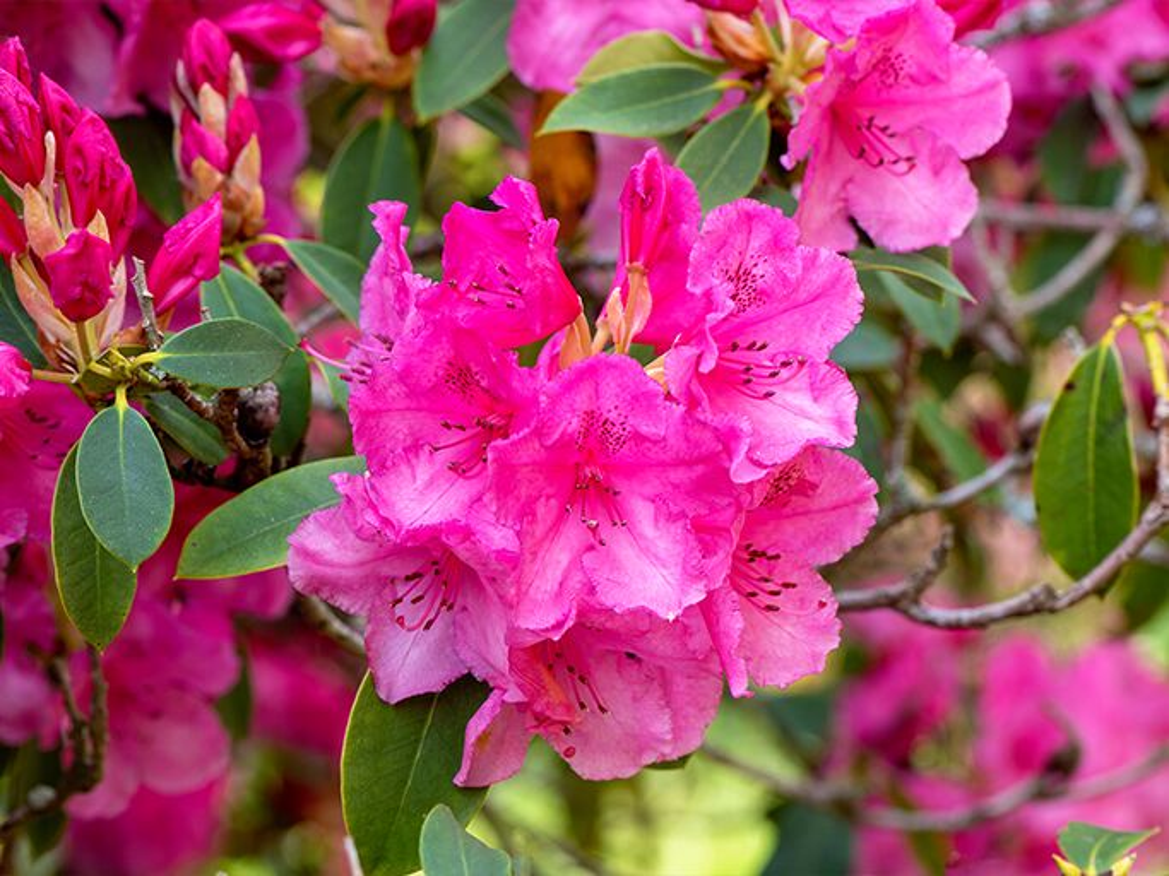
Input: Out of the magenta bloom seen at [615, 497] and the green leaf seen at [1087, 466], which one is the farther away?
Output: The green leaf is further.
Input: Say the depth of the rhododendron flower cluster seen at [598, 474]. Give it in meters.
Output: Depth: 0.55 m.
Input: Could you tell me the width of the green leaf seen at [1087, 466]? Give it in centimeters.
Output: About 3 cm.
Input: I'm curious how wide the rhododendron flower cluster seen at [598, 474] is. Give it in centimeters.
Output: Around 14 cm across.
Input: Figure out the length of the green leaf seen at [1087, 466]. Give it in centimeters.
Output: Roughly 6 cm.
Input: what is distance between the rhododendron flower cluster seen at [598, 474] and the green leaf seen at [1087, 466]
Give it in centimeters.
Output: Roughly 19 cm.
